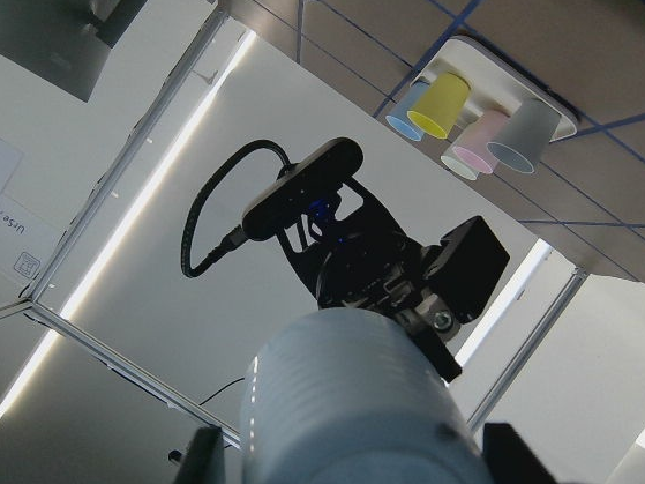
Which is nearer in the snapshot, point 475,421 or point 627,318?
point 475,421

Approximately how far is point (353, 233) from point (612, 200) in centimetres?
77.8

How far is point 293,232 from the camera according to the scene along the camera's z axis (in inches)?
13.59

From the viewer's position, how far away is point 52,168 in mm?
2551

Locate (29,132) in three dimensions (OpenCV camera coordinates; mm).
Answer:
(-1396, -523, 2537)

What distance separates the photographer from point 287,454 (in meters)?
0.12

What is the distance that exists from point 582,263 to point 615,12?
104.3cm

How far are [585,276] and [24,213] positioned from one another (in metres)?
2.43

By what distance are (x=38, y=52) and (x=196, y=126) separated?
4.818ft

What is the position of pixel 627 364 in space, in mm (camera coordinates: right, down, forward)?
(1481, 595, 2620)

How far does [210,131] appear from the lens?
8.143 ft

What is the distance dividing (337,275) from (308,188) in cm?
5.8

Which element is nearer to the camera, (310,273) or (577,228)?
(310,273)

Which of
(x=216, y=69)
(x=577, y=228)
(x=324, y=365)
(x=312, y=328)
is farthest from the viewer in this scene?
(x=216, y=69)

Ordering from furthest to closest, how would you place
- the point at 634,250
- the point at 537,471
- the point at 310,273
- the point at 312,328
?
the point at 634,250
the point at 310,273
the point at 312,328
the point at 537,471

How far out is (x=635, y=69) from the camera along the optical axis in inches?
22.46

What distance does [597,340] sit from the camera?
2609mm

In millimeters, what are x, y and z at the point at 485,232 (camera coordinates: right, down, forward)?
(78, -4, 260)

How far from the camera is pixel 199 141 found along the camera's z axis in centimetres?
248.5

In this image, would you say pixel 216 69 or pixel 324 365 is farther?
pixel 216 69

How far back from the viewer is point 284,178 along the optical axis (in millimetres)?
331

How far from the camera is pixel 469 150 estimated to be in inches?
34.44

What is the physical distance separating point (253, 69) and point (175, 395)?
158.4 cm
